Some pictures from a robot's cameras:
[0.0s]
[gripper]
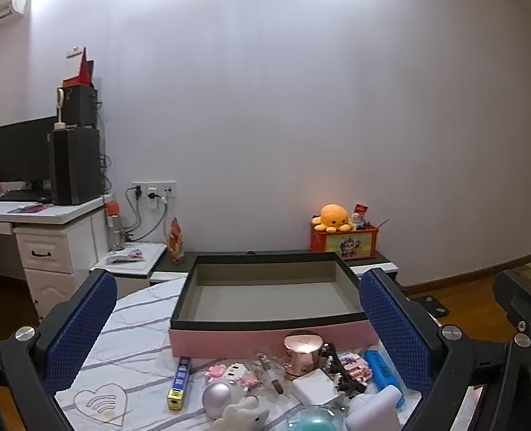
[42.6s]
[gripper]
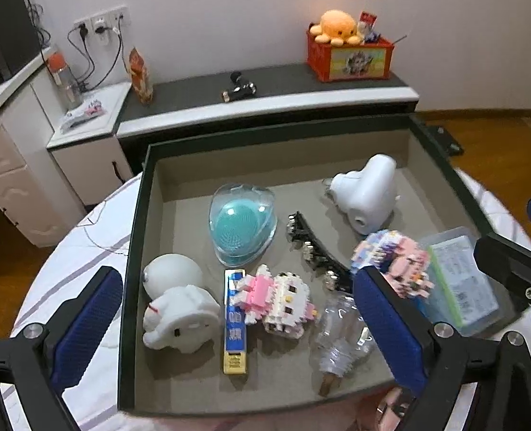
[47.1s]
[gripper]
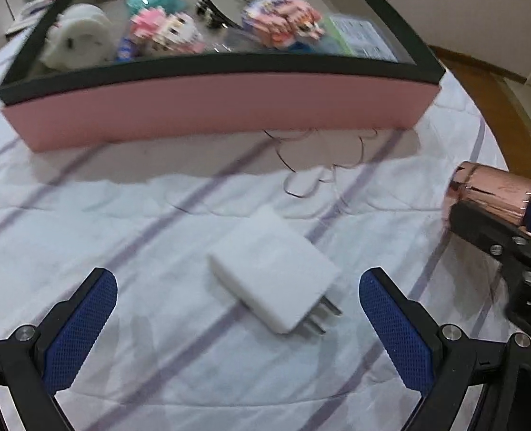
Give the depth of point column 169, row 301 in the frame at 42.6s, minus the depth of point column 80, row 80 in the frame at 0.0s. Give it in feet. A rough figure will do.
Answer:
-3 ft
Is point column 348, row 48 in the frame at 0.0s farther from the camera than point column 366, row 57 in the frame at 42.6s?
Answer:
yep
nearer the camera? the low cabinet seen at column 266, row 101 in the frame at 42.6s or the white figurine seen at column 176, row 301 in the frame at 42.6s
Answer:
the white figurine
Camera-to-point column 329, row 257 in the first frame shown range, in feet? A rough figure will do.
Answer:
about 2 ft
